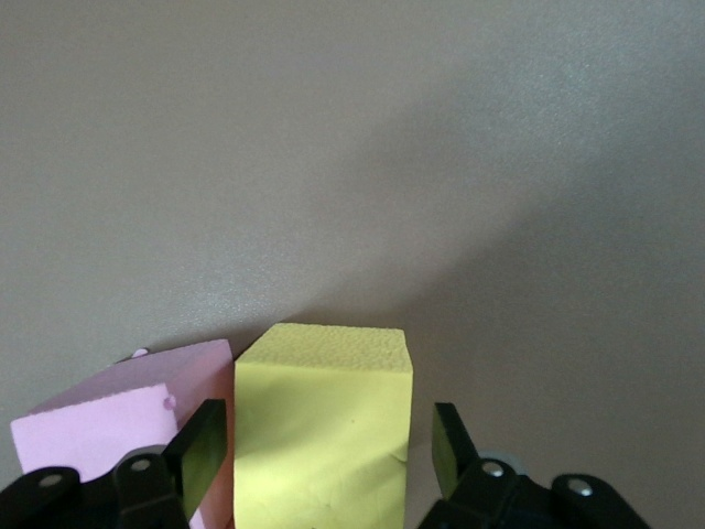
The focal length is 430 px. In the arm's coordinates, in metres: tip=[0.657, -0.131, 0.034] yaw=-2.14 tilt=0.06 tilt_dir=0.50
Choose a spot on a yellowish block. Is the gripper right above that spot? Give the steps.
Yellowish block: at (324, 391)
Where the gripper would land: (329, 430)
Error right in the picture ≈ 0.002 m
Error up in the picture ≈ 0.023 m
Picture right, in the arm's axes = (cos(yaw), sin(yaw)) = (cos(-2.14), sin(-2.14)) = (-0.539, -0.842)
Picture up, in the arm's axes = (-sin(yaw), cos(yaw)) = (0.842, -0.539)
Move = error right × picture right + error up × picture up = 0.002 × (-0.539, -0.842) + 0.023 × (0.842, -0.539) = (0.018, -0.014) m
New position = tip + move = (0.657, -0.131) + (0.018, -0.014) = (0.675, -0.145) m
Distance to move = √(0.018² + (-0.014)²) = 0.023 m
Lined up (within 0.02 m)? 0.023 ≥ 0.02, so no
